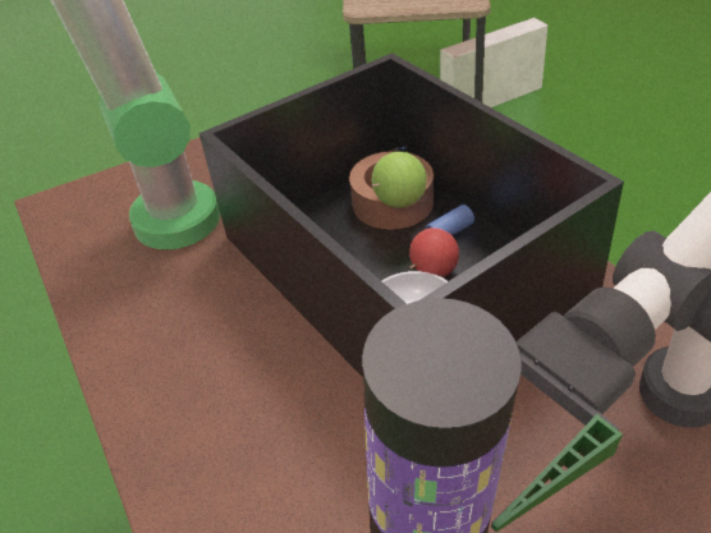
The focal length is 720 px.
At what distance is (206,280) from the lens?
0.942 meters

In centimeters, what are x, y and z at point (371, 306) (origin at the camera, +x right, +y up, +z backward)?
(1.6, -3.7, -69.0)

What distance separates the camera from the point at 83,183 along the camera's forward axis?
111.8cm

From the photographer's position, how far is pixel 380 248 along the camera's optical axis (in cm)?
95.3

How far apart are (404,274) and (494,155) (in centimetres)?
19.0

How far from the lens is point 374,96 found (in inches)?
39.54

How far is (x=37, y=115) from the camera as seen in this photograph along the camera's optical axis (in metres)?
2.693

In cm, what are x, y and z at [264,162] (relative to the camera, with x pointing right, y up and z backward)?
(-11.9, 13.6, -95.2)

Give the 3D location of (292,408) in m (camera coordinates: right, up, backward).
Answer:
(-0.067, -0.151, -0.788)

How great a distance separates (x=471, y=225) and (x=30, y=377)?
4.217 ft

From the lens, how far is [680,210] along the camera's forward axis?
2.032 metres

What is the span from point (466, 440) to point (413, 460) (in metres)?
0.036

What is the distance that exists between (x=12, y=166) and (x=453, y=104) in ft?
6.558

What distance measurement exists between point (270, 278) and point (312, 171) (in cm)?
18.0

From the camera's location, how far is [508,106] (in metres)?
2.502

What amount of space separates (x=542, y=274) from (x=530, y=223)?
0.168 m

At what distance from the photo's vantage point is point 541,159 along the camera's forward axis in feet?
2.707

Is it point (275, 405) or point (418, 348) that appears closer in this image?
point (418, 348)

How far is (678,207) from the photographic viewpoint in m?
2.041
